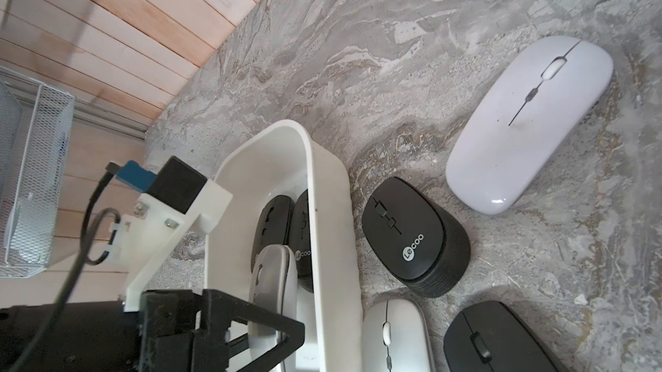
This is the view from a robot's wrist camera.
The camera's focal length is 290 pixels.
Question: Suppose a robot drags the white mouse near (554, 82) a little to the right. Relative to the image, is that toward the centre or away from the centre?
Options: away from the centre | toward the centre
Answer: away from the centre

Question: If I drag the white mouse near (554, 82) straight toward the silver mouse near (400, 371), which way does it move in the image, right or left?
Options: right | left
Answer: left

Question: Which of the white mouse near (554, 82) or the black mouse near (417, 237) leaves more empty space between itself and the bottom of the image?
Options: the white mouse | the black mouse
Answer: the white mouse

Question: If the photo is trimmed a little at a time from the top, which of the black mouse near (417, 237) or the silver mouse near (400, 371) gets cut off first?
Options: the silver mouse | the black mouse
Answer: the black mouse

